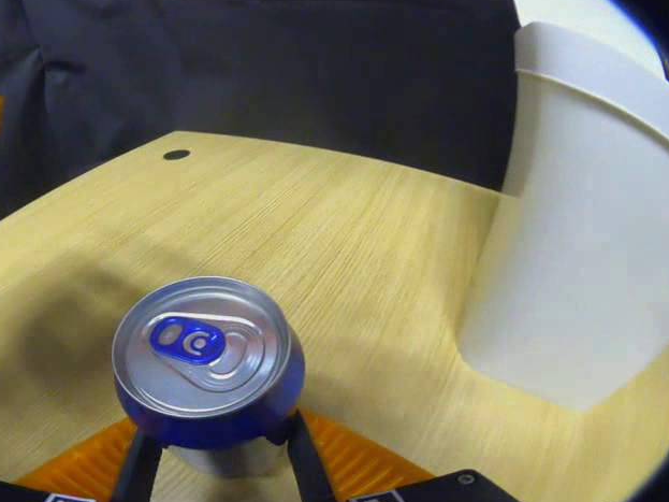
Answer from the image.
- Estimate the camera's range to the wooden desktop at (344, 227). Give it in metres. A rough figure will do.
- Roughly 0.35 metres.
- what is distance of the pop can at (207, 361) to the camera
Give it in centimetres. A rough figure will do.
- Estimated at 9 centimetres.
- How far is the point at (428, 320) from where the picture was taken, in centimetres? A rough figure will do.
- The point at (428, 320) sits about 27 centimetres away.
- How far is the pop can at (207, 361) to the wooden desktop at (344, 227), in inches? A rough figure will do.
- My estimate is 11 inches.
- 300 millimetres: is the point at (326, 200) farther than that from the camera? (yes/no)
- Yes.
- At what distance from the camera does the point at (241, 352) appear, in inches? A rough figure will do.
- 4 inches or so.
